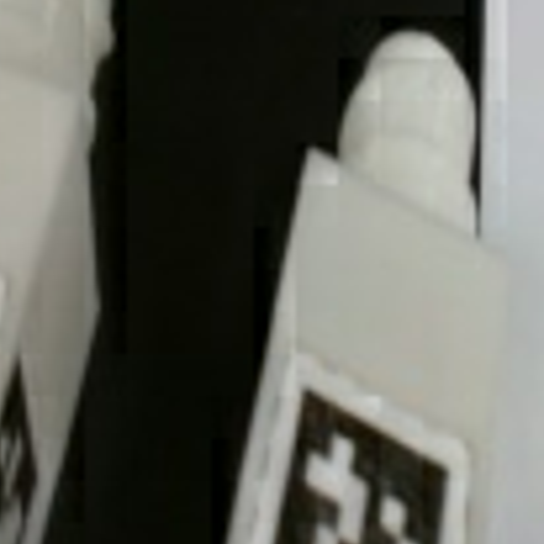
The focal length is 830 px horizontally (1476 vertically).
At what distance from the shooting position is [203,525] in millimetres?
133

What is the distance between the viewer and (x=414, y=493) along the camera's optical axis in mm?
104

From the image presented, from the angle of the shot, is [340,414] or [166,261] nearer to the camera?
[340,414]

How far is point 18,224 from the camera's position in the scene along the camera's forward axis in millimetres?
113

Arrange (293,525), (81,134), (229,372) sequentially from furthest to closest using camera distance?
(229,372), (81,134), (293,525)

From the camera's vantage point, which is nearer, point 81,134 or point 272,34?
point 81,134

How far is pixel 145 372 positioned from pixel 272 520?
4.7cm

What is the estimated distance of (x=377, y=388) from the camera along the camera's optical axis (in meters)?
0.11

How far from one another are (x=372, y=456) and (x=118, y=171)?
6.9cm

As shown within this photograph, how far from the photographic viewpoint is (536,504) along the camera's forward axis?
140 mm

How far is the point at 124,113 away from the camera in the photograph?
0.16 metres

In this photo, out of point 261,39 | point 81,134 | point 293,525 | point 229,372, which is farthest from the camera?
point 261,39

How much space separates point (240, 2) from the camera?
17.4cm

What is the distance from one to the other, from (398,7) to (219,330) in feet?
0.20

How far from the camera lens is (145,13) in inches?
6.70

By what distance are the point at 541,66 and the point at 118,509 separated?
0.340 feet

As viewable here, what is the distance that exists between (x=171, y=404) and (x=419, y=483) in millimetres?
50

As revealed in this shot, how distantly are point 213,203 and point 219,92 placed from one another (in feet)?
0.05

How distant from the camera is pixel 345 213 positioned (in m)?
0.12

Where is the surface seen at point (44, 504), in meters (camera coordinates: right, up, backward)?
(-0.034, -0.019, -0.128)

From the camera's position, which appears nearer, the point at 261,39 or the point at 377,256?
the point at 377,256

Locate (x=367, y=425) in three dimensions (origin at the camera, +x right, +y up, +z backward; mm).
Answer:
(12, -11, -107)

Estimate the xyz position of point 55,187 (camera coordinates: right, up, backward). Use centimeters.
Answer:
(-2.9, 0.6, -11.6)
